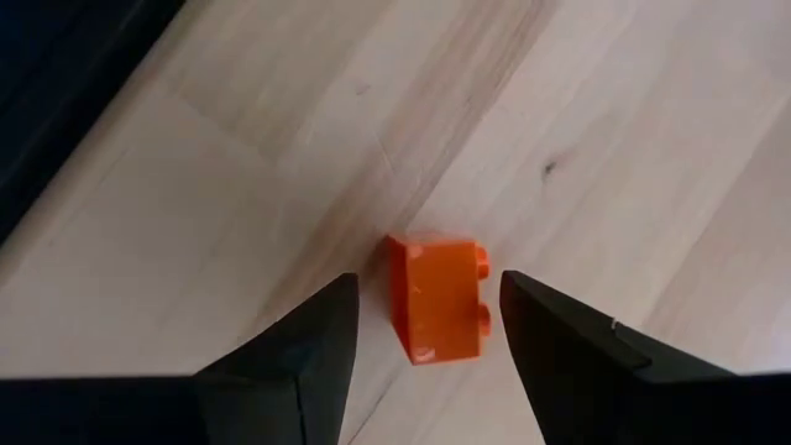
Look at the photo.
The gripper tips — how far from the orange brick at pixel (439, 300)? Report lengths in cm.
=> 0.4
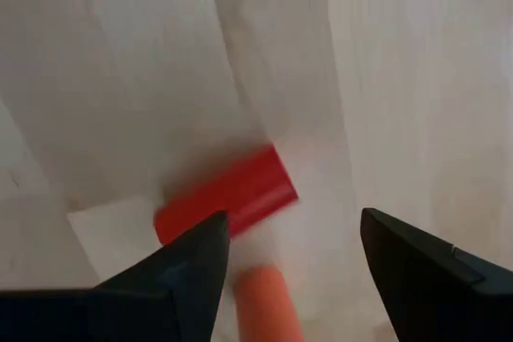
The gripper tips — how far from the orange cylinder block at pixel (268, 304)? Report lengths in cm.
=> 7.1
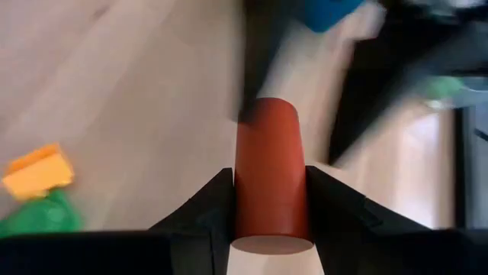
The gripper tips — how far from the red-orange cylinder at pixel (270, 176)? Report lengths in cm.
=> 2.1
